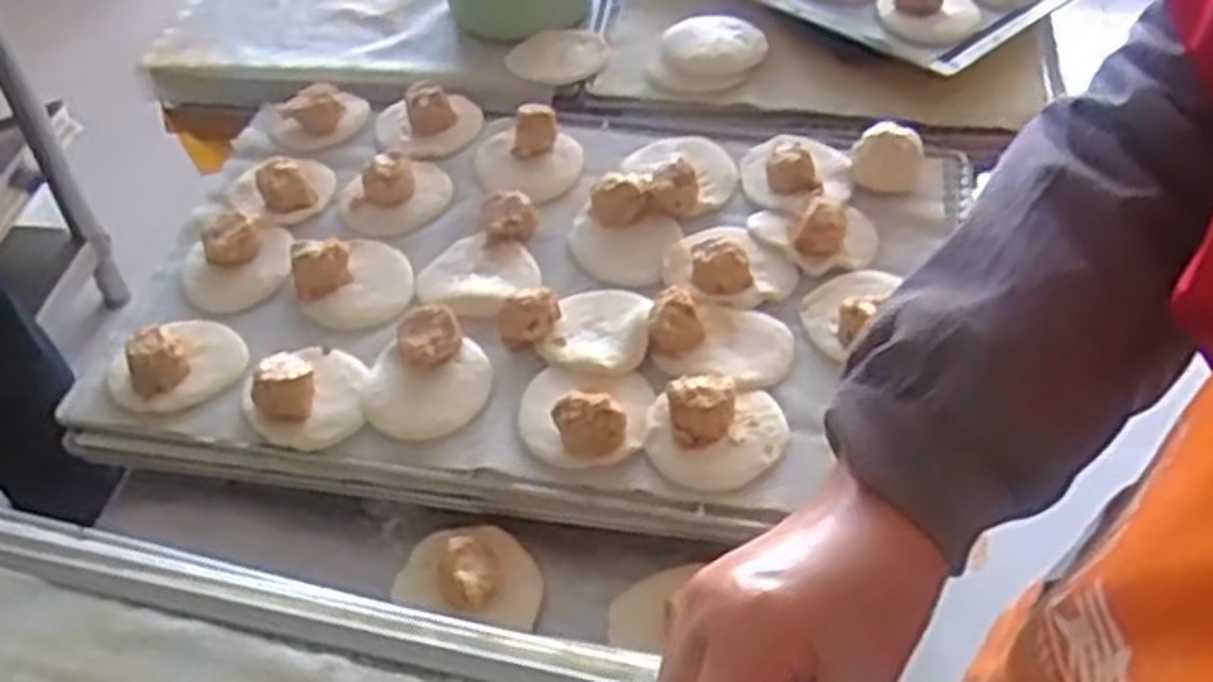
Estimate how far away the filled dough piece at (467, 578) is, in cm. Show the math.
Opposite edges: (399, 570), (542, 603)
Actual span ~ 9.2 cm
Span in the image = sqrt((542 - 399)**2 + (603 - 570)**2) = 147 px
Focal length ~ 1150 px
Depth = focal length * actual span / span in the image = 1150 * 9.2 / 147 = 72.0 cm
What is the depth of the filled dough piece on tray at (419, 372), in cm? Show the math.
Opposite edges: (427, 304), (427, 440)
Actual span ~ 9.1 cm
Span in the image = 440 - 304 = 136 px
Depth = focal length * actual span / span in the image = 1150 * 9.1 / 136 = 76.9 cm
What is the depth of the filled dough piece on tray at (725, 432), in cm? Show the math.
Opposite edges: (645, 435), (790, 435)
Actual span ~ 9.1 cm
Span in the image = 790 - 645 = 145 px
Depth = focal length * actual span / span in the image = 1150 * 9.1 / 145 = 72.2 cm
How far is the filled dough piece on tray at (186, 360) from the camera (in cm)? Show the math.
Opposite edges: (105, 380), (249, 352)
Actual span ~ 10.1 cm
Span in the image = sqrt((249 - 105)**2 + (380 - 352)**2) = 147 px
Depth = focal length * actual span / span in the image = 1150 * 10.1 / 147 = 79.0 cm
